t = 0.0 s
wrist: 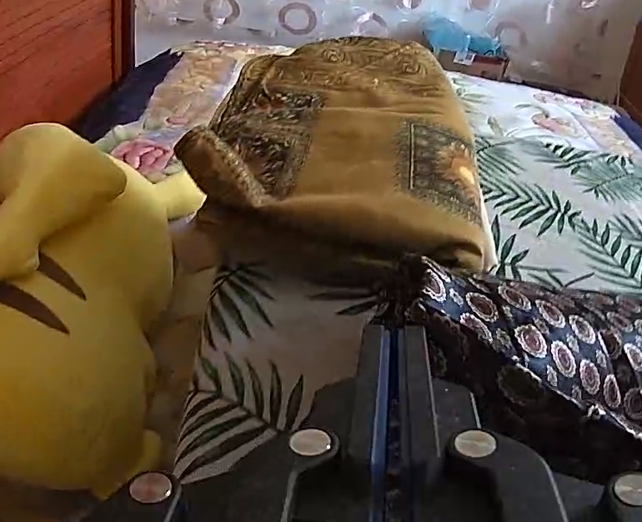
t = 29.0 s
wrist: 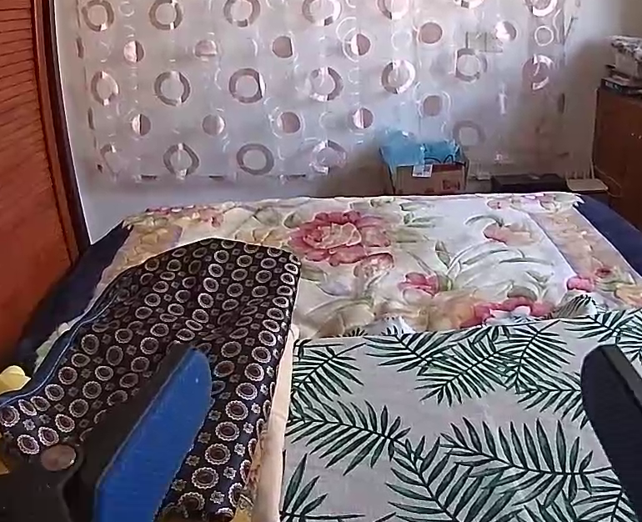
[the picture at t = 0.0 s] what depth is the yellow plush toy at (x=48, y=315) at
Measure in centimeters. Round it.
35 cm.
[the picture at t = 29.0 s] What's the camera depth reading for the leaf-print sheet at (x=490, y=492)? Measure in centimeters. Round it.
31 cm.
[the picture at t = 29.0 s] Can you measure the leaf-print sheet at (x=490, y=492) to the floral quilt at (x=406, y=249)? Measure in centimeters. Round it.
94 cm.
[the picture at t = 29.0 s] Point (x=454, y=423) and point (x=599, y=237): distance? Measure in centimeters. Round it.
104 cm.
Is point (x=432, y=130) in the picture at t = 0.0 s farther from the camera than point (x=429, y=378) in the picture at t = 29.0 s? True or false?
False.
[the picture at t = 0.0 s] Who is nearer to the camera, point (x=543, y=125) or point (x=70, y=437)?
Point (x=70, y=437).
